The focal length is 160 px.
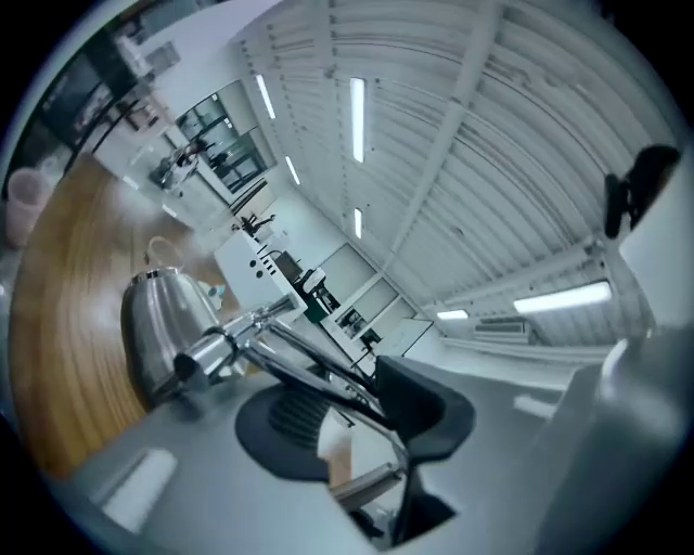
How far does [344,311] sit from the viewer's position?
14.287 ft

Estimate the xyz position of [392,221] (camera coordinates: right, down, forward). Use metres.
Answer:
(0.850, -1.117, 3.106)

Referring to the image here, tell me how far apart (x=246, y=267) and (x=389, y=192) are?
2.482 m

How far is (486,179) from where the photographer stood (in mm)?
1173

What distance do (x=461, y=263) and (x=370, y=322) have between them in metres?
2.694

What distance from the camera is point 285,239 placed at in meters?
4.765

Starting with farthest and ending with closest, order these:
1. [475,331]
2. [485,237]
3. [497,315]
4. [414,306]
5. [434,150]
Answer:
1. [414,306]
2. [475,331]
3. [497,315]
4. [485,237]
5. [434,150]

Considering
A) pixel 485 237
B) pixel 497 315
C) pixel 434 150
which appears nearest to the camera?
pixel 434 150

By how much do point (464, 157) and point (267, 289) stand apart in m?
2.607

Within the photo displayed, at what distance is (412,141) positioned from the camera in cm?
150.0

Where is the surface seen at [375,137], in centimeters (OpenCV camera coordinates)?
(36.3, -193.2, 182.4)

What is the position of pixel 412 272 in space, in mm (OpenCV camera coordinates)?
(1564, -124, 3888)

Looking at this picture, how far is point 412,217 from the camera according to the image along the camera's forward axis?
242.6cm

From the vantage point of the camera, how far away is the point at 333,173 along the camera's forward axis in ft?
11.085

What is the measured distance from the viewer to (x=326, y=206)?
477.6 cm

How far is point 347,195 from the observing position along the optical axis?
3716 millimetres

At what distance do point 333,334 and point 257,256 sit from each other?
301.2cm

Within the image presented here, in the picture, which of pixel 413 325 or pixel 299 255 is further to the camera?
pixel 299 255

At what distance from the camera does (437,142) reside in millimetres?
1227

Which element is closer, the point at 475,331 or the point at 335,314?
the point at 475,331

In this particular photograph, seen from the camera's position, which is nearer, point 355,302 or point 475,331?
point 475,331

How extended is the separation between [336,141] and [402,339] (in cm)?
344.1

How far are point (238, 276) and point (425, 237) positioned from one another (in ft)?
9.744
